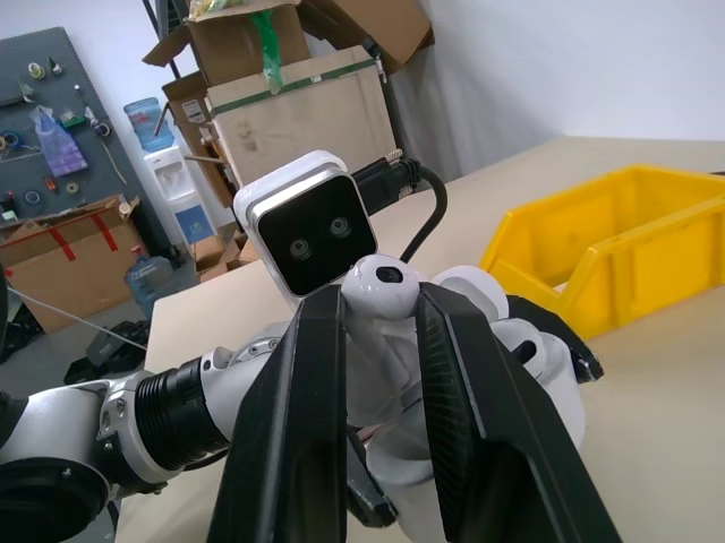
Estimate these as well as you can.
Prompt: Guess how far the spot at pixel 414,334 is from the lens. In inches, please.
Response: 4.0 in

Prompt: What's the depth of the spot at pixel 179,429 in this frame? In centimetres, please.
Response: 23.6 cm

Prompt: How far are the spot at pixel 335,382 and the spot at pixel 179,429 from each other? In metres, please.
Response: 0.205 m

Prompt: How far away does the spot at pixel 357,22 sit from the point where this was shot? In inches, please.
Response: 42.5 in

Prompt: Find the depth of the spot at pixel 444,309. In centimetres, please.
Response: 8.1 cm

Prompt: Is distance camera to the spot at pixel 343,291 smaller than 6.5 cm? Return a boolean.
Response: false

